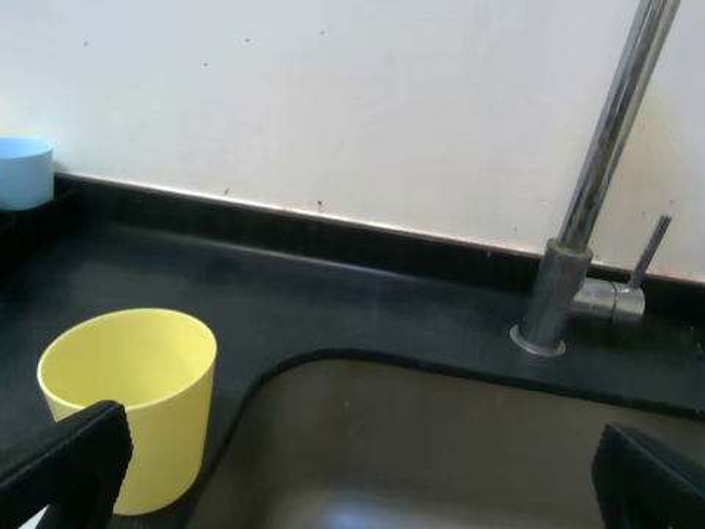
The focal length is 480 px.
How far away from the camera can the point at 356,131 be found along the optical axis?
45.6cm

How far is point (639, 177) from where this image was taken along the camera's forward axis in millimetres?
435

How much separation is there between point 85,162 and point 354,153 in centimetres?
28.4

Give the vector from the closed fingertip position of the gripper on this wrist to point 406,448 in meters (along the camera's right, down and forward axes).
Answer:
(0.032, 0.081, 0.204)

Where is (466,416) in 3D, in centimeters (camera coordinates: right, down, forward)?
(7.9, 10.5, 32.9)

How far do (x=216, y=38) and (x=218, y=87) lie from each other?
4.2cm

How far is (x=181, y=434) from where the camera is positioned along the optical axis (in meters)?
0.23

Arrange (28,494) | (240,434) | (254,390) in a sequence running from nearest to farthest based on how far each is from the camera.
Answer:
(28,494) → (240,434) → (254,390)

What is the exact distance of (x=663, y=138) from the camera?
16.52 inches

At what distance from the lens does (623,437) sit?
88 millimetres

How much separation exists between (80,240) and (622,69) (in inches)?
19.46

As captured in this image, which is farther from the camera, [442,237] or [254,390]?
[442,237]

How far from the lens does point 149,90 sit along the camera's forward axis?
46.6 centimetres

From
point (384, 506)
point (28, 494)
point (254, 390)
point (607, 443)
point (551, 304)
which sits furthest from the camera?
point (551, 304)

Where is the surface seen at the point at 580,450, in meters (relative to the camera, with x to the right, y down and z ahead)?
(0.152, 0.124, 0.315)

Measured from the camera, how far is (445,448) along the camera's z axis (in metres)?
0.30

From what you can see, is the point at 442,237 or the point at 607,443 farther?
the point at 442,237

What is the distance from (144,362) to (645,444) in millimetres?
251

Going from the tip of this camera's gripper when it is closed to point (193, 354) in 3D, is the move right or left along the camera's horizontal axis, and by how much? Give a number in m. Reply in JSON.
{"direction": "left", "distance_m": 0.088}

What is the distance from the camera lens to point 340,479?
0.28 meters

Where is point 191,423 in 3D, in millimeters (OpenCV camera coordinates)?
(-77, 77, 231)

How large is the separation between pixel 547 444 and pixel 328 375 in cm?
15.6

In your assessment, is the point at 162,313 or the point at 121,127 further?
the point at 121,127

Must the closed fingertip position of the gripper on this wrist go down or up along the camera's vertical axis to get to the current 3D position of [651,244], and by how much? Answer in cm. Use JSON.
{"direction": "up", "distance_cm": 5.1}

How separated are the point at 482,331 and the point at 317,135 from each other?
0.24m

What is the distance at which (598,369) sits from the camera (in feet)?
1.25

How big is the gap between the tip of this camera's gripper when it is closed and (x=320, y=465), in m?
0.20
